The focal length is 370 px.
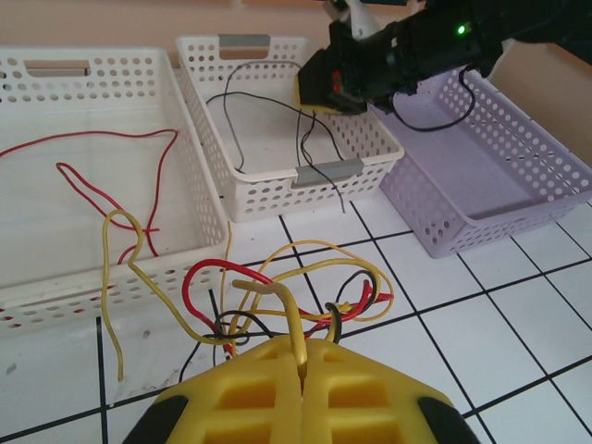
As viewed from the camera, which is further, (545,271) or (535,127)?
(535,127)

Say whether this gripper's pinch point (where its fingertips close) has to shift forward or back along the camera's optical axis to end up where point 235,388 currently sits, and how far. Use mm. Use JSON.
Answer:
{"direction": "back", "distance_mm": 21}

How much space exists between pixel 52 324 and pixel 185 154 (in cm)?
21.2

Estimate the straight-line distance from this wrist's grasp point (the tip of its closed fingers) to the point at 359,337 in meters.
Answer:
0.28

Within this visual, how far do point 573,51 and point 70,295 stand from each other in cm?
90.8

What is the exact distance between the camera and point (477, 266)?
442mm

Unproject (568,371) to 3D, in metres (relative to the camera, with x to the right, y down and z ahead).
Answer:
(0.282, 0.152, 0.373)

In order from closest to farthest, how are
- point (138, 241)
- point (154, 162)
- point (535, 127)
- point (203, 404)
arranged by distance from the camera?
1. point (203, 404)
2. point (138, 241)
3. point (154, 162)
4. point (535, 127)

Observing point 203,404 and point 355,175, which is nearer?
point 203,404

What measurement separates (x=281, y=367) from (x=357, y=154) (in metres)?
0.46

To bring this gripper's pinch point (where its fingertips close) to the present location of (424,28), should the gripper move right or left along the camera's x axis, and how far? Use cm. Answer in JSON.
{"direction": "right", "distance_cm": 10.3}

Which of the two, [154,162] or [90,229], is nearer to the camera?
[90,229]

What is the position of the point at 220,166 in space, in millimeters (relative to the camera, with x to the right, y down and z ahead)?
(-78, -61, 390)

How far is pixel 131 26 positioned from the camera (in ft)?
1.75

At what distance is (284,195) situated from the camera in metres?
0.40

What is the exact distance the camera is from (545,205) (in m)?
0.42

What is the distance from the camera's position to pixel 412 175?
43.2 cm

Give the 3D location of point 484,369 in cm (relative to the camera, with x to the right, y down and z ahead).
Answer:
(18.7, 14.3, 35.6)

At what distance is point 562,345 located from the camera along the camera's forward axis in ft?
1.28

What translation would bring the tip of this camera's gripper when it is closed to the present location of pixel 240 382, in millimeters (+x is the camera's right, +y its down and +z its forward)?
(-12, -3, -22)

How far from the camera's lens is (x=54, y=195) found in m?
0.39

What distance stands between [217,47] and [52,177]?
286 mm

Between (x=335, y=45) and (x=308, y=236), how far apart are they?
0.20 m

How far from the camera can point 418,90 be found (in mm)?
656

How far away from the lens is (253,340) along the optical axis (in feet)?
1.09

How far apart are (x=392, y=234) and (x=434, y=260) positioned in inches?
2.25

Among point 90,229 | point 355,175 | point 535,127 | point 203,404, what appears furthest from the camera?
point 535,127
